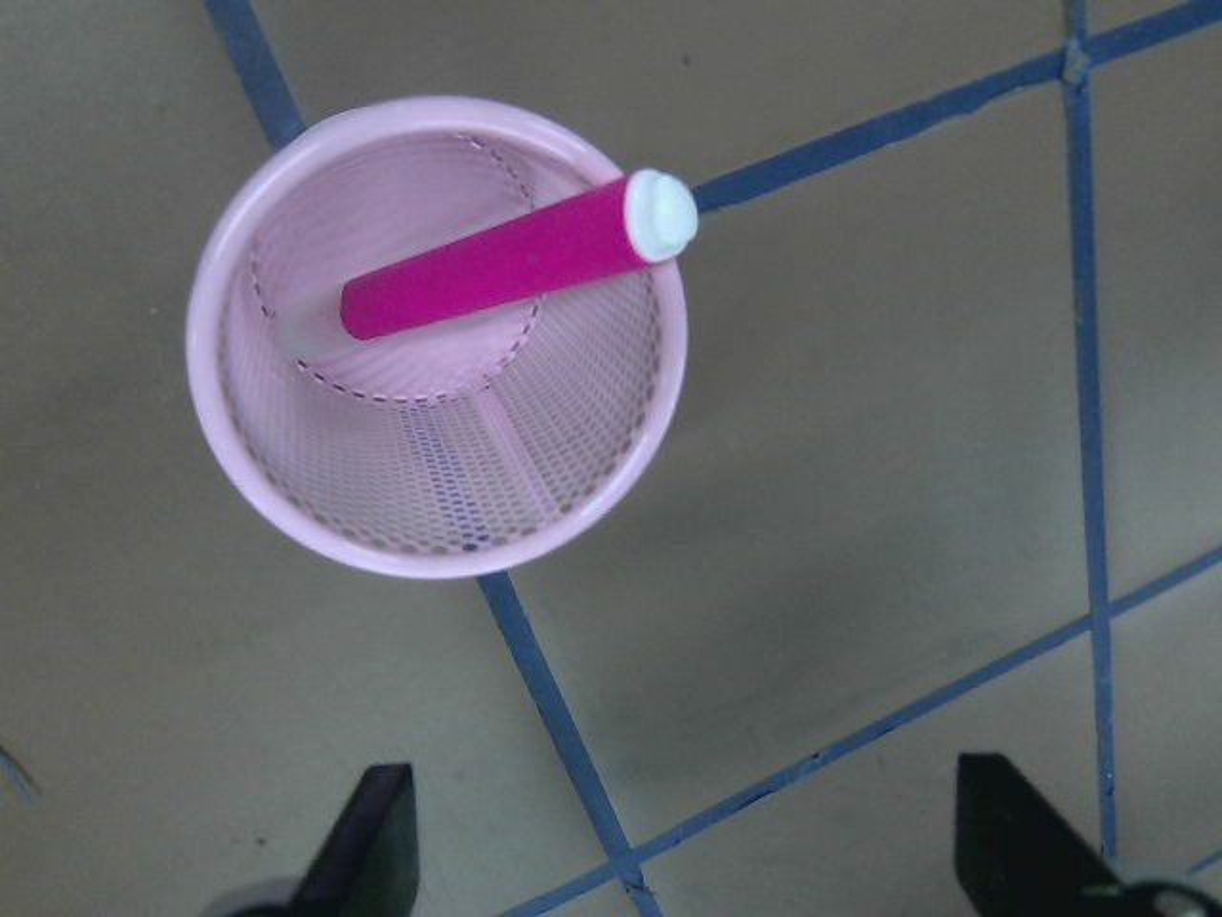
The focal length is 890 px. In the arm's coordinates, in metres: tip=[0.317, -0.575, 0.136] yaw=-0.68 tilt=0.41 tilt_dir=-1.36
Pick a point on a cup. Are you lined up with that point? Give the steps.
Cup: at (268, 488)
Going straight down, the gripper lands at: (510, 493)
Offset right in the image: about -0.064 m
Offset up in the image: about 0.050 m
Image right, in the arm's axes = (cos(yaw), sin(yaw)) = (cos(-0.68), sin(-0.68)) = (0.778, -0.629)
Image up, in the arm's axes = (-sin(yaw), cos(yaw)) = (0.629, 0.778)
Move = offset right * image right + offset up * image up = -0.064 * (0.778, -0.629) + 0.050 * (0.629, 0.778) = (-0.018, 0.079) m
Goal = tip + move = (0.317, -0.575) + (-0.018, 0.079) = (0.299, -0.496) m
Length of the move = sqrt((-0.018)^2 + 0.079^2) = 0.081 m
Lined up (within 0.02 m)? 0.081 >= 0.02, so no
